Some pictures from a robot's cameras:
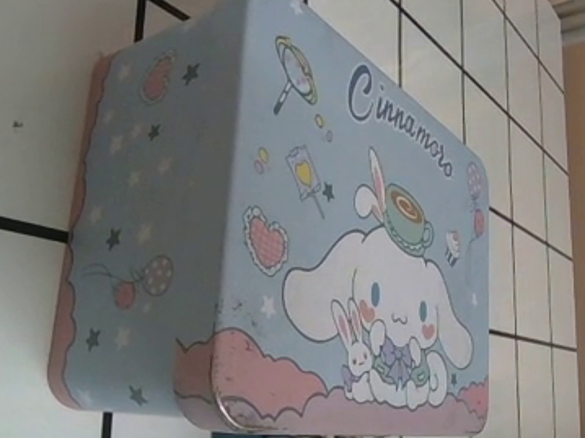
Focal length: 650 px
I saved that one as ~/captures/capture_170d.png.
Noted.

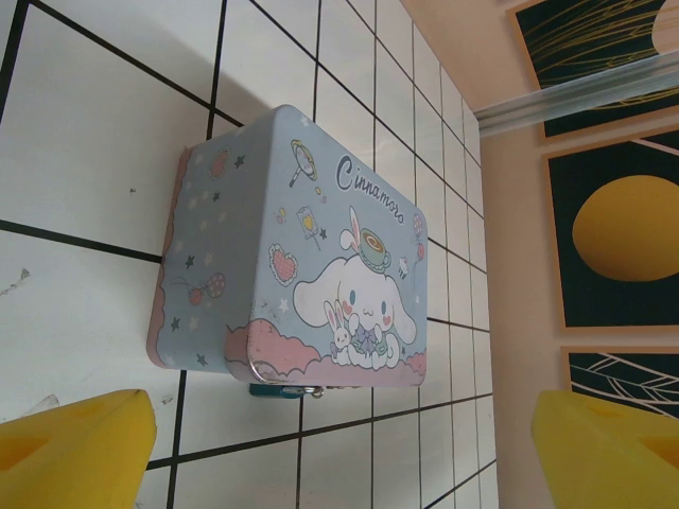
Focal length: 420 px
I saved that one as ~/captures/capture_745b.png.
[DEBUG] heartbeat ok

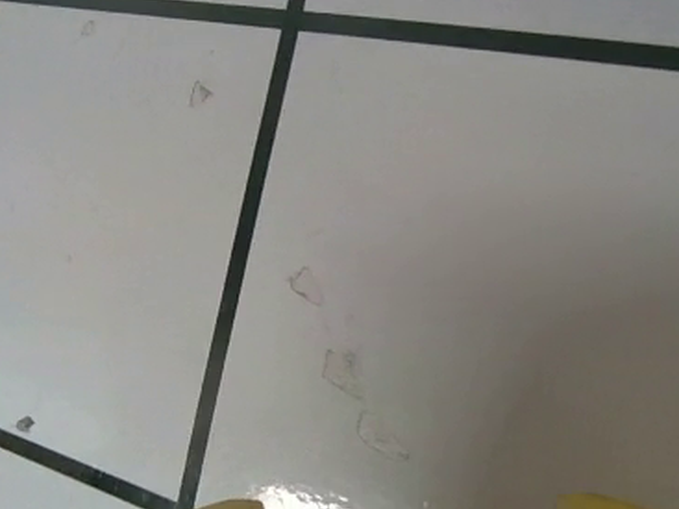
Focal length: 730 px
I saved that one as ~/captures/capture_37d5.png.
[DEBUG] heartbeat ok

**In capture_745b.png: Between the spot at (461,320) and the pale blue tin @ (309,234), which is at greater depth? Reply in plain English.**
The spot at (461,320) lies farther out.

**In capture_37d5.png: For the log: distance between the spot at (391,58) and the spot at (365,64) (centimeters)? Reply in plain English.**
They're about 0.5 cm apart.

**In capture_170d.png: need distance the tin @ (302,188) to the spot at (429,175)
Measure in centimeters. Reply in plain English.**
8.5 cm

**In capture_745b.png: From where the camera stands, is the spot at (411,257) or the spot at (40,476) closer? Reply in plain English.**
The spot at (40,476), it seems.

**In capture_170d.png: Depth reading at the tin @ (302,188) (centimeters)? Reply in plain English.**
19.0 cm.

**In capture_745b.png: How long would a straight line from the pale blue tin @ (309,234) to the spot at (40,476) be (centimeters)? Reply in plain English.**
Looks like 15.0 cm.

